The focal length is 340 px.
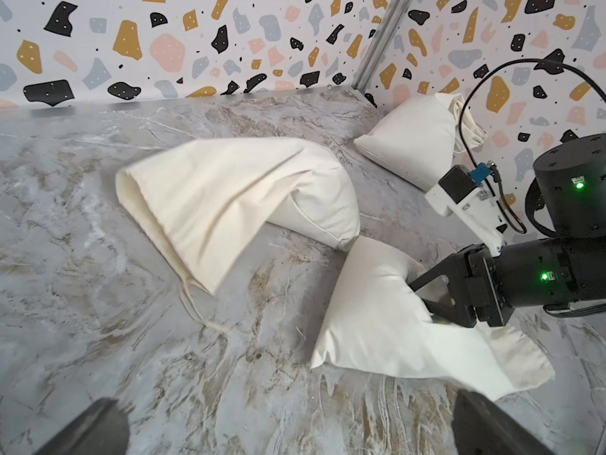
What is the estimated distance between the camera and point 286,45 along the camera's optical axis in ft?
2.101

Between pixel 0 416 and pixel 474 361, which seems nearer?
pixel 0 416

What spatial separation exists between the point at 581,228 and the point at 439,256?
0.302 metres

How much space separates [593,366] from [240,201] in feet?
1.954

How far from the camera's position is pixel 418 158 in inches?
24.29

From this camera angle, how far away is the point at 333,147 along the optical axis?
63.5 cm

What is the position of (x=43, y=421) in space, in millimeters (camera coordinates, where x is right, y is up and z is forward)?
(-204, -142, 262)

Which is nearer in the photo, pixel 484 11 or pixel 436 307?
pixel 436 307

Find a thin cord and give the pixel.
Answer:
[190, 294]

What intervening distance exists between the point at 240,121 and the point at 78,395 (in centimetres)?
42.7

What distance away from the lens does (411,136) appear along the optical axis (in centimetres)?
61.4

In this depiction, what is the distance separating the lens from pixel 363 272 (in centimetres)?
39.2

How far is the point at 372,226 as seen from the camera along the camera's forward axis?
21.58 inches

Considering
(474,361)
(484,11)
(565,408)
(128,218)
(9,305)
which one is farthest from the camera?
(484,11)

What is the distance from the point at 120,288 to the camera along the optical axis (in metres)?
0.342

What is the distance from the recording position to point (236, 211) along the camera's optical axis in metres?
0.395

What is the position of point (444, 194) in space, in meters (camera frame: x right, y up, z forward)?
(0.146, 0.032, 0.359)

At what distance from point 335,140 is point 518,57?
36.0cm
